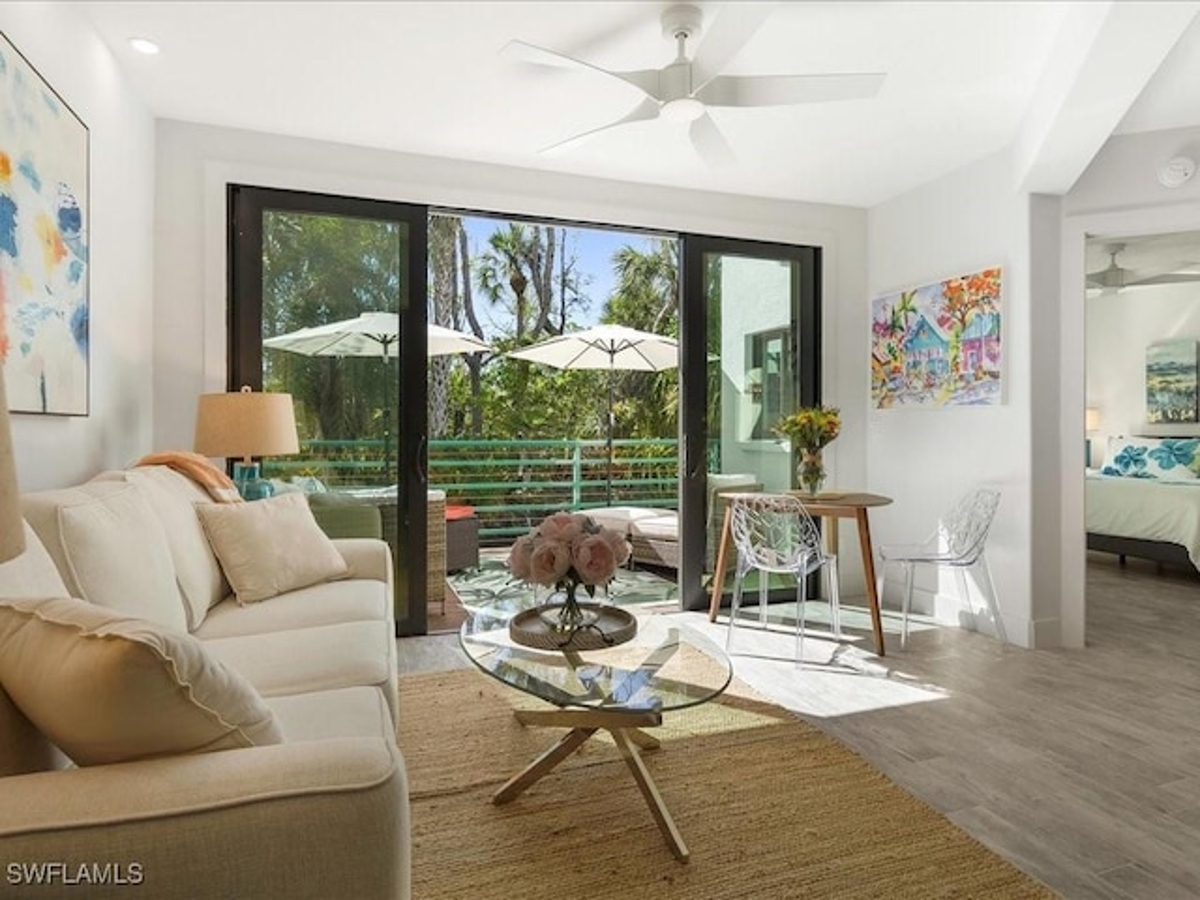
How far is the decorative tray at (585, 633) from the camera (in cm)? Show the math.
Edges: (508, 628), (637, 624)
Real span ~ 37.4 cm
Span in the image = sqrt((637 - 508)**2 + (628 - 624)**2) = 129 px
Focal length ~ 740 px
Distance = focal length * real span / span in the image = 740 * 37.4 / 129 = 214.5 cm
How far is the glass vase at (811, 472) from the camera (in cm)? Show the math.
Edges: (810, 451), (813, 495)
Real span ~ 24.2 cm
Span in the image = sqrt((813 - 810)**2 + (495 - 451)**2) = 44 px
Distance = focal length * real span / span in the image = 740 * 24.2 / 44 = 407.0 cm
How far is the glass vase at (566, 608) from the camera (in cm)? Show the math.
Edges: (569, 578), (569, 632)
Real span ~ 15.9 cm
Span in the image = 632 - 578 = 54 px
Distance = focal length * real span / span in the image = 740 * 15.9 / 54 = 217.9 cm
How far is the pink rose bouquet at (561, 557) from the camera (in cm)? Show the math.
Edges: (513, 543), (628, 559)
Real span ~ 33.0 cm
Span in the image = sqrt((628 - 513)**2 + (559 - 543)**2) = 116 px
Distance = focal length * real span / span in the image = 740 * 33.0 / 116 = 210.5 cm
